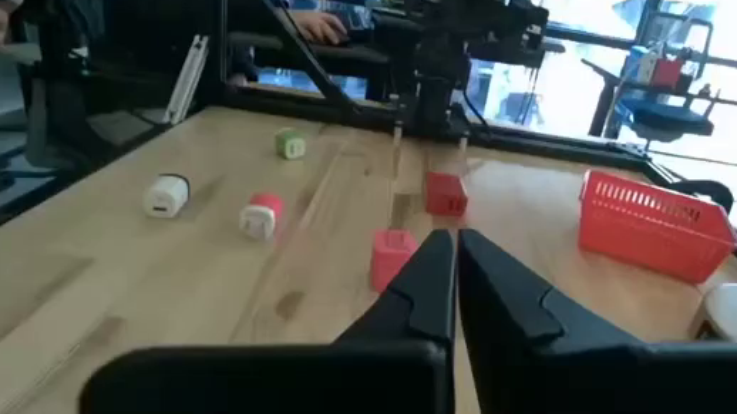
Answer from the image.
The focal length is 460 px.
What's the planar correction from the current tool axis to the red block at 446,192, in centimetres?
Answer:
right 1.9, then down 15.1
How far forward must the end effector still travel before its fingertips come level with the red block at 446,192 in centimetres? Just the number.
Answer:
37.6
